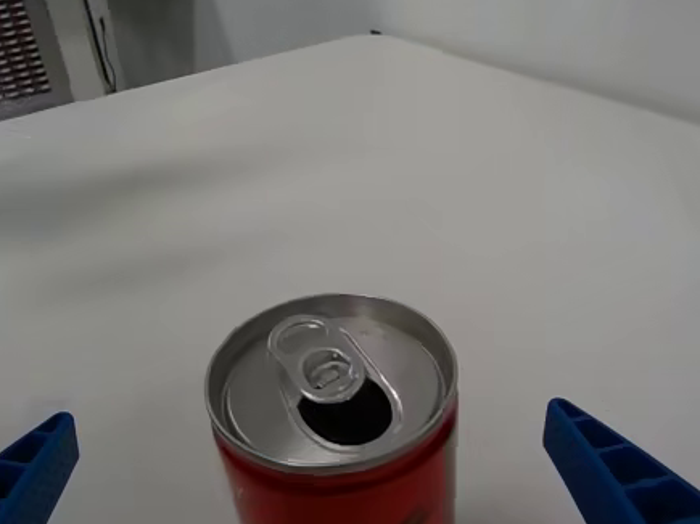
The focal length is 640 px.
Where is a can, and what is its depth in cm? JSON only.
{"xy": [337, 450], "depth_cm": 11.6}
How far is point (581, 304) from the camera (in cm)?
30.4
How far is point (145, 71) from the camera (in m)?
2.334
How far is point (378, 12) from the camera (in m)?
0.837
